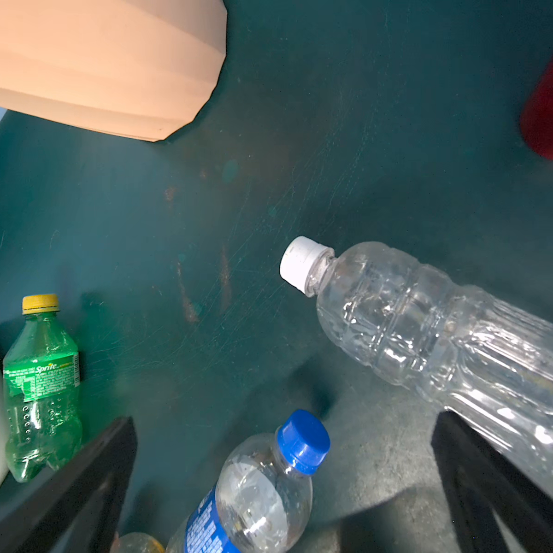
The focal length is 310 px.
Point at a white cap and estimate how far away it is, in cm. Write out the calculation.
Location: (302, 254)
Edges: (292, 285), (315, 241)
Span in pixels = √((315 - 292)² + (285 - 241)²) = 50 px
True span ≈ 2.9 cm
Depth = focal length × true span / span in pixels = 310 × 2.9 / 50 = 18.0 cm
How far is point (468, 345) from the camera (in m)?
0.138
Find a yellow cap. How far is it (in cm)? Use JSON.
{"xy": [44, 302], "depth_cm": 31.5}
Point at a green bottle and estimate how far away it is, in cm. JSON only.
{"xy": [41, 365], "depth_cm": 29.5}
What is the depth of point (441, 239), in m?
0.195
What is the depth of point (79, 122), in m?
0.227
